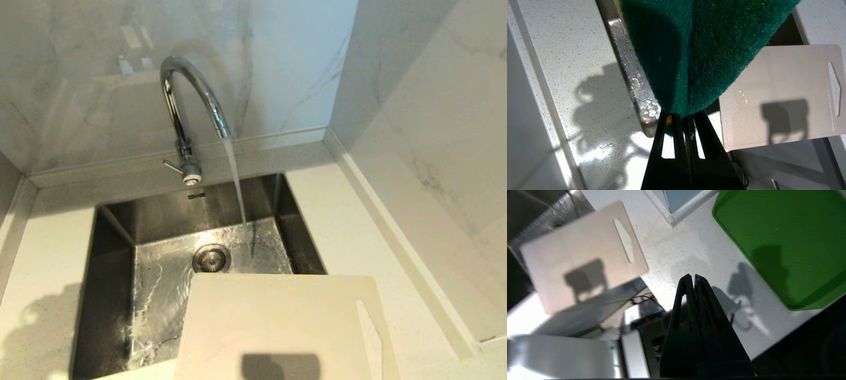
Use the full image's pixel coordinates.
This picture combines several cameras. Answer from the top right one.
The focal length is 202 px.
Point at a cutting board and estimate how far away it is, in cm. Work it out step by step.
Pixel: (784, 93)
Endpoints: (775, 46), (789, 142)
Size in the image = sqrt((789 - 775)**2 + (142 - 46)**2) = 97 px
Actual size ~ 21.8 cm
Distance = focal length * actual size / size in the image = 202 * 21.8 / 97 = 45.4 cm
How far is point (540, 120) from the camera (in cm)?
36.3
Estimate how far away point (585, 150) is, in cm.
42.0
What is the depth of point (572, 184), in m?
0.377
